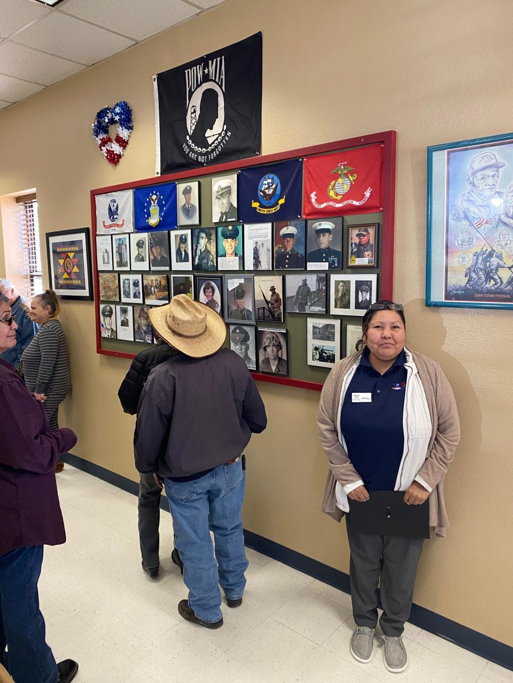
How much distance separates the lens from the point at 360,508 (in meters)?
2.14

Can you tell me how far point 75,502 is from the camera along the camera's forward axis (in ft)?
12.2

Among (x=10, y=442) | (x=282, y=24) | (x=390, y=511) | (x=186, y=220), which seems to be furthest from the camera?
(x=186, y=220)

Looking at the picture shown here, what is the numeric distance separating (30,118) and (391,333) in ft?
12.6

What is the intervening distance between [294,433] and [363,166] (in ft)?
4.61

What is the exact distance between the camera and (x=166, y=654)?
7.33 feet

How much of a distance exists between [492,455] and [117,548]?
221 cm

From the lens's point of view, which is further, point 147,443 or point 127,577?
point 127,577

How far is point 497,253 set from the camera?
2.01 metres

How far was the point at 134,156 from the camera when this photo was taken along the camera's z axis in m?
3.46

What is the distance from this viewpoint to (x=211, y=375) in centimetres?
225

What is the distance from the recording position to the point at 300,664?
85.3 inches

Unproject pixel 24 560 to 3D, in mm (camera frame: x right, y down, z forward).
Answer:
(-829, 785, 1824)

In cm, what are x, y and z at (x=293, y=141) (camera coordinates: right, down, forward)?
(19, -102, 259)

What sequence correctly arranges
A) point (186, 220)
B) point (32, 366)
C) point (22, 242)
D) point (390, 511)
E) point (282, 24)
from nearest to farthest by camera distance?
point (390, 511)
point (282, 24)
point (186, 220)
point (32, 366)
point (22, 242)

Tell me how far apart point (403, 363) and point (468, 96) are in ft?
3.57

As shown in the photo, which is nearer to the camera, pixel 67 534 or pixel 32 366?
pixel 67 534

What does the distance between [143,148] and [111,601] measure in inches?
107

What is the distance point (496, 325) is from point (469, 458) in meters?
0.58

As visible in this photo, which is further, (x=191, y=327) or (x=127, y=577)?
(x=127, y=577)

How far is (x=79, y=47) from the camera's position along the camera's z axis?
3326mm

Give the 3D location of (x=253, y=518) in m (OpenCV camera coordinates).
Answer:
(-0.02, 1.07, 3.07)

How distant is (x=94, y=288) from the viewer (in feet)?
12.9
